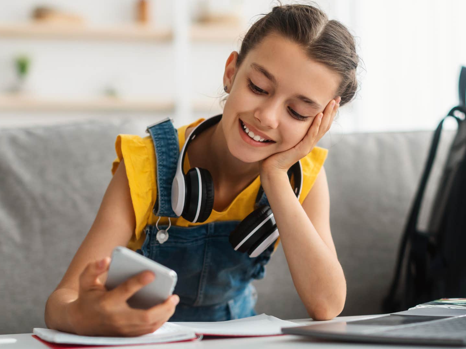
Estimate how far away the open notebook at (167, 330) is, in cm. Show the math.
Opposite edges: (42, 340), (297, 323)
True size ≈ 32.0 cm
Apparent size = √((297 − 42)² + (340 − 323)²) = 256 px
Focal length ≈ 520 px
Depth = focal length × true size / apparent size = 520 × 32.0 / 256 = 65.0 cm
